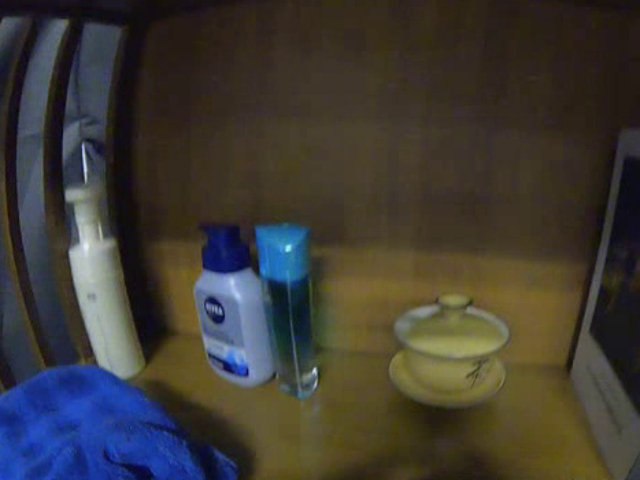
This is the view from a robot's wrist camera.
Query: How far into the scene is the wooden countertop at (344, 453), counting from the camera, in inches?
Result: 10.1 inches
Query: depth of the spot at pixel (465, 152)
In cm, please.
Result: 33.0 centimetres
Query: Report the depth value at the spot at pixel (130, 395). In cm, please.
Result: 21.5 centimetres
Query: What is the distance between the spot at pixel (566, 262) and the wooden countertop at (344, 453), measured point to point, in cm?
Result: 24.3 centimetres
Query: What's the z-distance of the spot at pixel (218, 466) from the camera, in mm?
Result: 203 millimetres
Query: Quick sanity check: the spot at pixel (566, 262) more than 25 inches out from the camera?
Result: no
